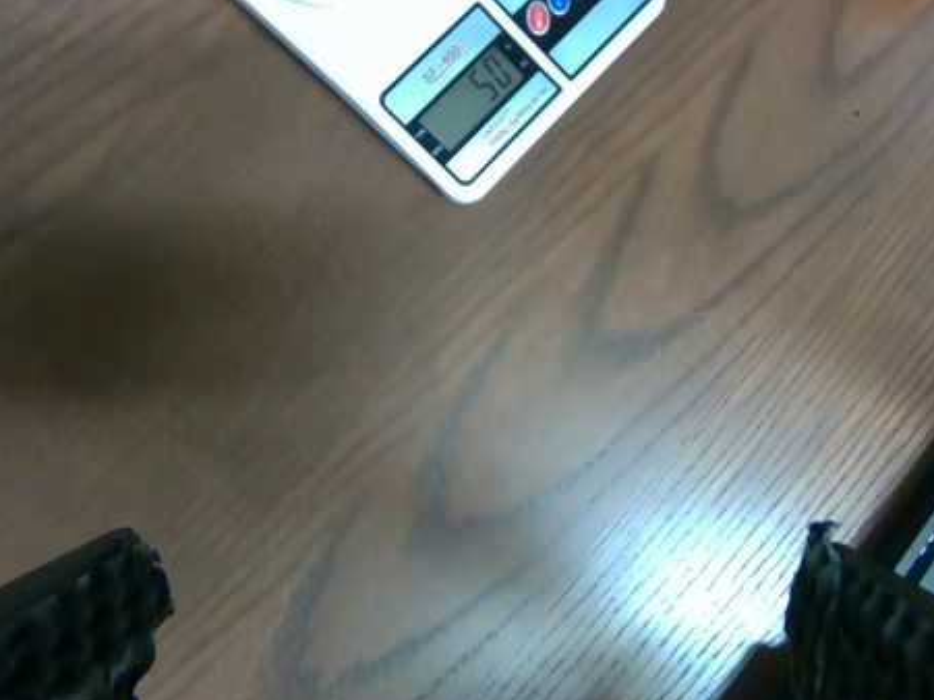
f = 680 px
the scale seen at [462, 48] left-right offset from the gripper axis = 1 cm left.
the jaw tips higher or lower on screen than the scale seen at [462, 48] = Lower.
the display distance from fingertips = 26 cm.
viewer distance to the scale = 31 cm.
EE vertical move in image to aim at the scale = Up.
